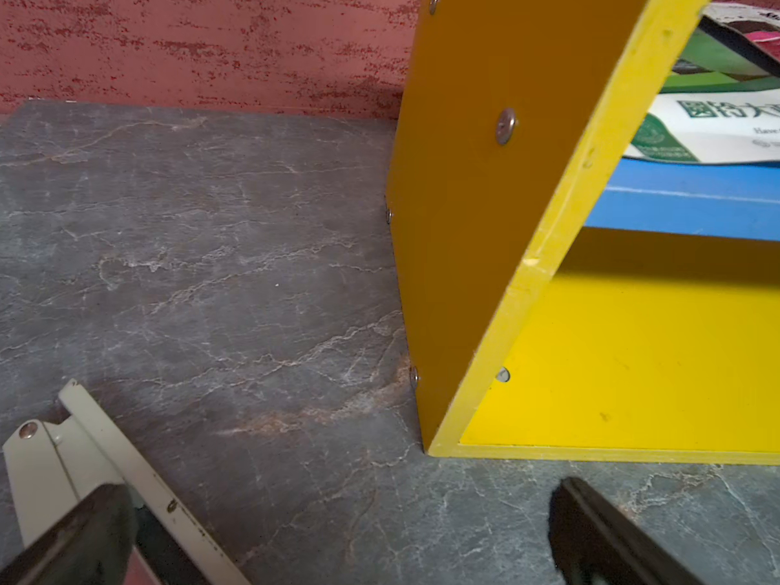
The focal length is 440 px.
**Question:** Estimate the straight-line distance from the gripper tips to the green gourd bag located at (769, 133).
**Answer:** 159 mm

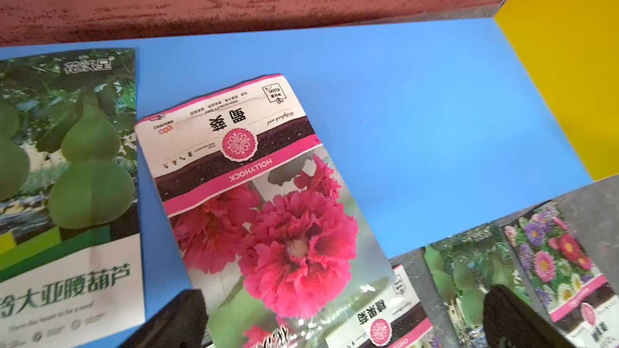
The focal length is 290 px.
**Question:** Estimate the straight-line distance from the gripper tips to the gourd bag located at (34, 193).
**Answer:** 192 mm

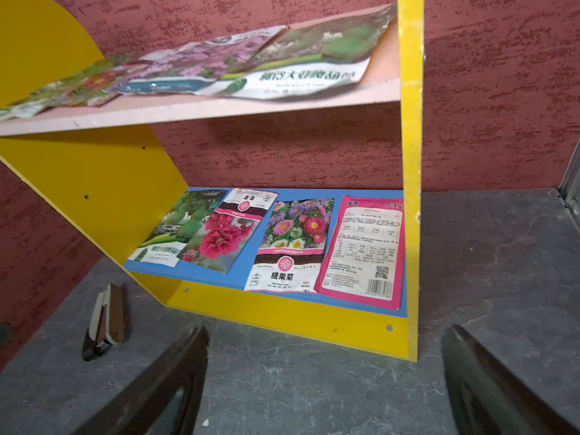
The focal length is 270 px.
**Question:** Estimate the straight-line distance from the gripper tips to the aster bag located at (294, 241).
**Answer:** 336 mm

